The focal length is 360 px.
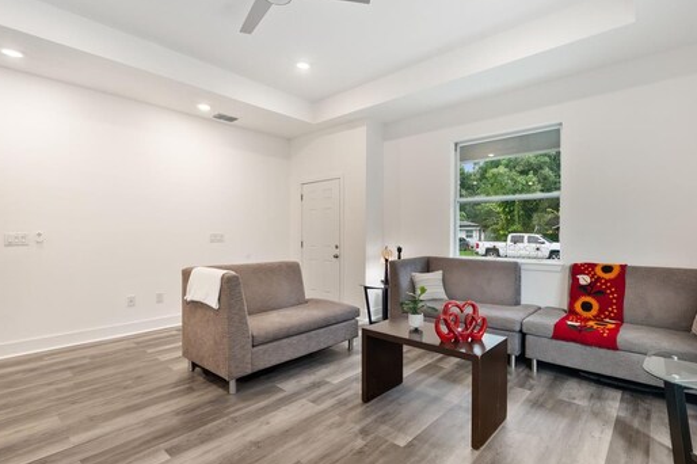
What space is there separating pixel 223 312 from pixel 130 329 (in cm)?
238

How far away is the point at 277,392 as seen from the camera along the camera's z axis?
274cm

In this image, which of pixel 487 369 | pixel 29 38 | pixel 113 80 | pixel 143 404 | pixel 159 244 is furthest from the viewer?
pixel 159 244

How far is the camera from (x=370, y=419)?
2307 mm

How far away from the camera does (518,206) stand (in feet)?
13.0

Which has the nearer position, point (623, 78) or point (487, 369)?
point (487, 369)

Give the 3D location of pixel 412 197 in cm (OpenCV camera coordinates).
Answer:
(91, -47, 488)

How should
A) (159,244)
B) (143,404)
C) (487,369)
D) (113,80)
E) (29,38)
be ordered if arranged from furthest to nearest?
(159,244), (113,80), (29,38), (143,404), (487,369)

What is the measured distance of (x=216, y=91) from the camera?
4.10m

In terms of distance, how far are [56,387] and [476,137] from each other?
469 centimetres

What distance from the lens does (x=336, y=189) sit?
528 centimetres

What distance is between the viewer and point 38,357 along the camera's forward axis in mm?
3638

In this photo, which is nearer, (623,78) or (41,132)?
(623,78)

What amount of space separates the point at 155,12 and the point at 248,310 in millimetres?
2658

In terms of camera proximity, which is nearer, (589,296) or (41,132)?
(589,296)

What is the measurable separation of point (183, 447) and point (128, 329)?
280 cm

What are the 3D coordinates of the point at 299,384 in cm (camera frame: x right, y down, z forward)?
(-38, 122, 287)

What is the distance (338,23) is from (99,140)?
300cm

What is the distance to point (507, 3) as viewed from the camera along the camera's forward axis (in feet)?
9.27

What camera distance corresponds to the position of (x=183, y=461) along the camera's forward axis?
1.96m

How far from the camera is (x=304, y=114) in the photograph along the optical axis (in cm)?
506

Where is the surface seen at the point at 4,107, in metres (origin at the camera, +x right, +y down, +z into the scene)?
(-3.28, -1.19, 3.71)

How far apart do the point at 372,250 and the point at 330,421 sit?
113 inches
